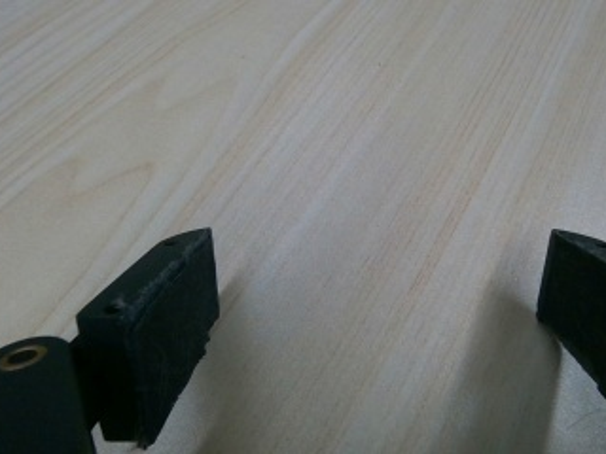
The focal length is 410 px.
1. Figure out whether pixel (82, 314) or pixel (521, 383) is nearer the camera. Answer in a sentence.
Pixel (82, 314) is nearer.
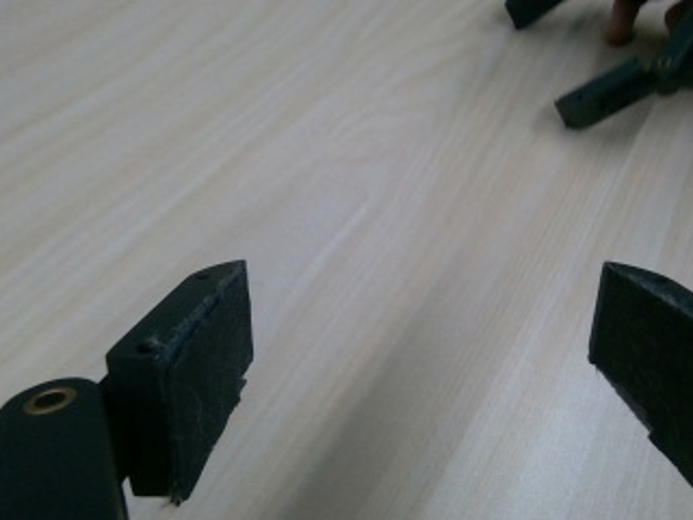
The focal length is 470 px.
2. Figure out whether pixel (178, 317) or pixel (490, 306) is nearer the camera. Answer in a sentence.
Pixel (178, 317) is nearer.
